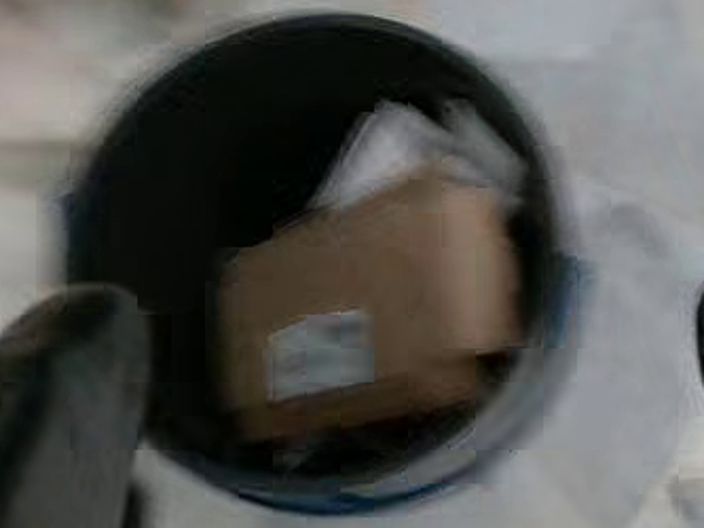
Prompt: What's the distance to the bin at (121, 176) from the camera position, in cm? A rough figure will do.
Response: 53 centimeters

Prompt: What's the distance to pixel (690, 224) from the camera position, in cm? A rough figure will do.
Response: 79 centimeters

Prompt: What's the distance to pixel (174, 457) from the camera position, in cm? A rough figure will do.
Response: 46 centimeters

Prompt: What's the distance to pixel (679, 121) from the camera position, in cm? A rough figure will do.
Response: 83 centimeters

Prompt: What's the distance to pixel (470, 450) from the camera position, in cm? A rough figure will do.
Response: 47 centimeters

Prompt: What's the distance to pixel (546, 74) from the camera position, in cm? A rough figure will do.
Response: 85 centimeters

